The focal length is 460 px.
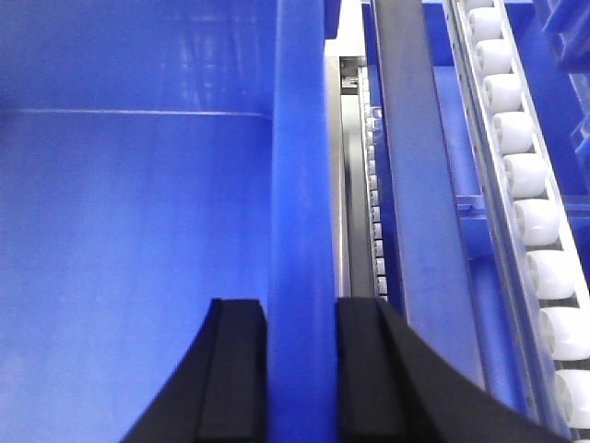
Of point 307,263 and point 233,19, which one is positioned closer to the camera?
point 307,263

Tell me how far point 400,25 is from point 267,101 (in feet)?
0.393

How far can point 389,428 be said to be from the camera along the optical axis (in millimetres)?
77

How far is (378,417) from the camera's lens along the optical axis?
7.9 centimetres

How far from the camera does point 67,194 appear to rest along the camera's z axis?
0.289 m

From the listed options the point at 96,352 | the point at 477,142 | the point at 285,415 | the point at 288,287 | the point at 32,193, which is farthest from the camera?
the point at 477,142

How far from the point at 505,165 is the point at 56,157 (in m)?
0.302

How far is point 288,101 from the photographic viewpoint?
6.54 inches

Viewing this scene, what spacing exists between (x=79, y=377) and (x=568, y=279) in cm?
29.2

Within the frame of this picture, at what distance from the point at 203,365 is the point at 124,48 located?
9.16 inches

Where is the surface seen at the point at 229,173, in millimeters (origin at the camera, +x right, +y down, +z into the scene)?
(-42, -22, 297)

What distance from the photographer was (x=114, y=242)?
27.1cm

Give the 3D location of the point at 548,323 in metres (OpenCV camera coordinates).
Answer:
(0.154, 0.070, 0.279)

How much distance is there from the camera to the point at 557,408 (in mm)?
260

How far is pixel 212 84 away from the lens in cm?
28.9

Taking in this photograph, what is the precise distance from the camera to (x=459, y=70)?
0.391 m

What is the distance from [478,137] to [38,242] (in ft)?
1.050

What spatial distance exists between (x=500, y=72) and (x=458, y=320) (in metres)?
0.202

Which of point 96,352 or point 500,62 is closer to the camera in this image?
point 96,352

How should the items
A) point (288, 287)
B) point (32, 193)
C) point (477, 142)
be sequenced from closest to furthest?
point (288, 287), point (32, 193), point (477, 142)

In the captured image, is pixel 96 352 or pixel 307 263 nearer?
pixel 307 263

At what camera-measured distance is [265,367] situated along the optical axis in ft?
0.316

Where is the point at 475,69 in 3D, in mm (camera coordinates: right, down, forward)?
(137, -104, 348)
